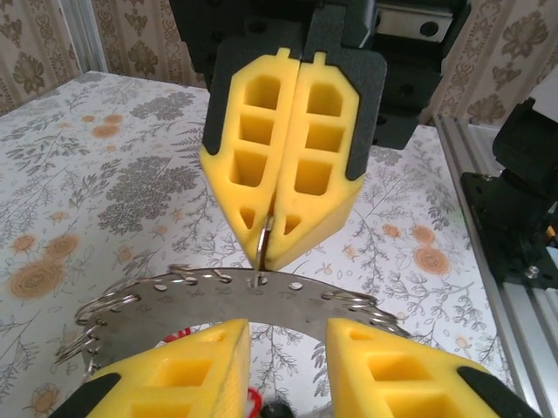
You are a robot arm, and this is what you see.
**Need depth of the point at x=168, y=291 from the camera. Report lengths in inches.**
Around 4.5 in.

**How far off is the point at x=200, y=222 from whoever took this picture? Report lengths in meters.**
Around 0.391 m.

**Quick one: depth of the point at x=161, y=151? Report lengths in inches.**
Roughly 19.4 in from the viewpoint.

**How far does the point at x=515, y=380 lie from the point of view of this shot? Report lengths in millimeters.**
It's 280 mm away.

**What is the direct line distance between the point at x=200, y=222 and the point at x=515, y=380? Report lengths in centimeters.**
Estimated: 33.5 cm.

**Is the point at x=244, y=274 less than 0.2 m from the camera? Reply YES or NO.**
YES.

